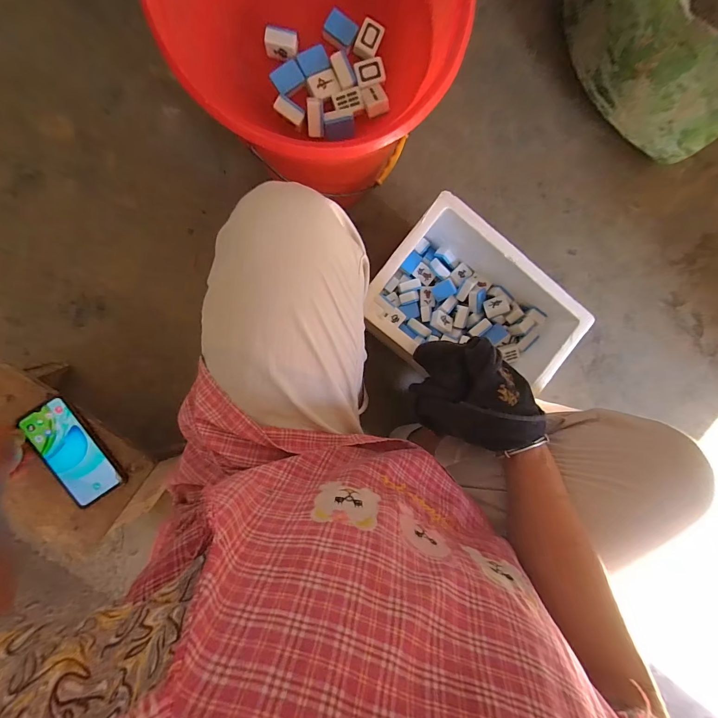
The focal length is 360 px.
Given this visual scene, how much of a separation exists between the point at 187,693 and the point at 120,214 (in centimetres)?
77.2

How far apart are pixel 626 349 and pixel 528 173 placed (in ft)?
1.470

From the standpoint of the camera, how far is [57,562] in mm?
701

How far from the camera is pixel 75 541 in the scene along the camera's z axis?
534mm

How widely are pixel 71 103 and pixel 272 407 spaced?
0.808 m

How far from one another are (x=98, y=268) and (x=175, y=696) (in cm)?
75.4

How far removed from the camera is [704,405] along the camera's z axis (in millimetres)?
831

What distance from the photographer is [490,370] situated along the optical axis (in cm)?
40.0

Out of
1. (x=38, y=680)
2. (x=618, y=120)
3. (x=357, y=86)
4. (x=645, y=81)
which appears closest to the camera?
(x=38, y=680)

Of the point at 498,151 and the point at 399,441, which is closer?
the point at 399,441

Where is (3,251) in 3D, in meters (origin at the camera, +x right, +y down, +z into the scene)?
(-0.697, -0.211, 0.697)

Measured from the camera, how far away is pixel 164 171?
0.691 metres

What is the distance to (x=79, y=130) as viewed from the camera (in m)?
0.704

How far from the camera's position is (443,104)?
0.708 metres

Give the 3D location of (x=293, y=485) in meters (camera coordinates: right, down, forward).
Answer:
(-0.053, 0.103, 0.290)

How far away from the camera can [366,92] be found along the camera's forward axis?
1.578 ft

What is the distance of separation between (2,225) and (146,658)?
89.1 cm

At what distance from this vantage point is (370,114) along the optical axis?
48.0 centimetres

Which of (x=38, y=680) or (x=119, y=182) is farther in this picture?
(x=119, y=182)

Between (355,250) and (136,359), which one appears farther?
(136,359)

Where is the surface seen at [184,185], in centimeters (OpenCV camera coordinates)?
(-34.4, -34.2, 70.1)

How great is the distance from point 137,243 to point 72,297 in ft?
0.514

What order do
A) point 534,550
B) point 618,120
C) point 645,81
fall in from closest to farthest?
point 534,550 → point 645,81 → point 618,120
